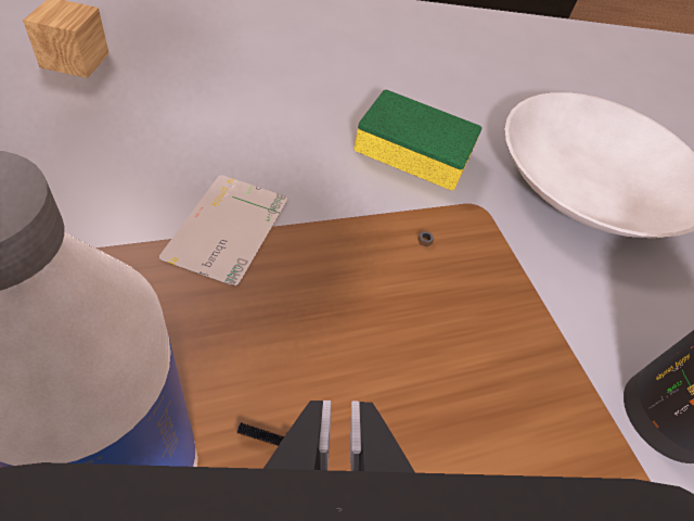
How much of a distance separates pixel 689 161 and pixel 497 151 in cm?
15.6

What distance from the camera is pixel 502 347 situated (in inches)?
12.60

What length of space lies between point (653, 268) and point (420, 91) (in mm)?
250

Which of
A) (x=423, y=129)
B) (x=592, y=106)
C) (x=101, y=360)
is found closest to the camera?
(x=101, y=360)

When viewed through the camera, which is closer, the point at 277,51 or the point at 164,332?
the point at 164,332

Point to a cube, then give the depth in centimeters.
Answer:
[67, 37], 39.8 centimeters

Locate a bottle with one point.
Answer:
[79, 344]

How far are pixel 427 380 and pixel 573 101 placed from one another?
30.8 centimetres

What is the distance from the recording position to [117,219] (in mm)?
339

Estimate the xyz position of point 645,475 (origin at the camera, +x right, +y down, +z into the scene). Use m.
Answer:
(0.164, 0.118, 0.282)

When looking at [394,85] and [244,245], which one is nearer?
[244,245]

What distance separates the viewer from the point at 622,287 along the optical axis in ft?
1.20

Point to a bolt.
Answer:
[259,434]

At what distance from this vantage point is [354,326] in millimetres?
314

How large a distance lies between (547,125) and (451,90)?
3.76 inches

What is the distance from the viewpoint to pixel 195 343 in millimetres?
292

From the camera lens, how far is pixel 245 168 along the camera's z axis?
38.6cm

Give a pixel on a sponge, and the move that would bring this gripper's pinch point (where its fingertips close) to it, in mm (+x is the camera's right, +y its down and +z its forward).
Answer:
(416,139), offset (55, -129, 270)

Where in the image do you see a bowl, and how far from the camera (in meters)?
(604, 164), 0.447 meters

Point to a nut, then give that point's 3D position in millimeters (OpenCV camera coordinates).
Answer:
(426, 236), at (57, -17, 366)

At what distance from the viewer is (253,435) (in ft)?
0.85

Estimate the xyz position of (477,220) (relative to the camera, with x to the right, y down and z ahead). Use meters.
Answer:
(0.098, -0.030, 0.387)

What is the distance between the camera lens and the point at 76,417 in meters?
0.13
